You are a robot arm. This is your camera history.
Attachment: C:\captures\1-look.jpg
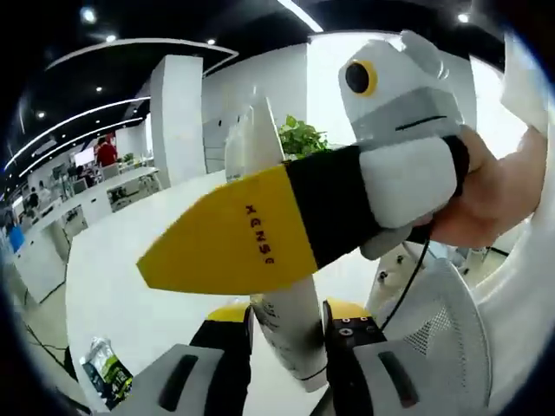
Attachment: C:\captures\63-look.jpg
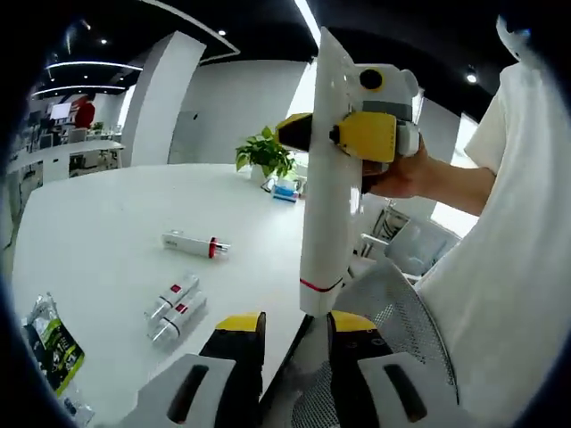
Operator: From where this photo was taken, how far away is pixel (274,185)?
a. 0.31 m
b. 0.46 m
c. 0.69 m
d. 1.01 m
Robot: d
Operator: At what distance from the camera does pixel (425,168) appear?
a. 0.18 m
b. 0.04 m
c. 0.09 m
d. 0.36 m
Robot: a
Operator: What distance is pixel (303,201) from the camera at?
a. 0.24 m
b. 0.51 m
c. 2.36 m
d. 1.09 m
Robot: d
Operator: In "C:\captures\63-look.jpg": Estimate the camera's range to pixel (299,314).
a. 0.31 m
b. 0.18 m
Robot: a
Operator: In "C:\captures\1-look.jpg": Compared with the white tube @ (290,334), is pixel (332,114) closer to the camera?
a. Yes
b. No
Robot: b
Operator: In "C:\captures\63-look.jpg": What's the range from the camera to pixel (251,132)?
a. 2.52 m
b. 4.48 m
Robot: a
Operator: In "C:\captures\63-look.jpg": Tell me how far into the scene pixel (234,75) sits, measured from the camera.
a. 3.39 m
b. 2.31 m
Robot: b
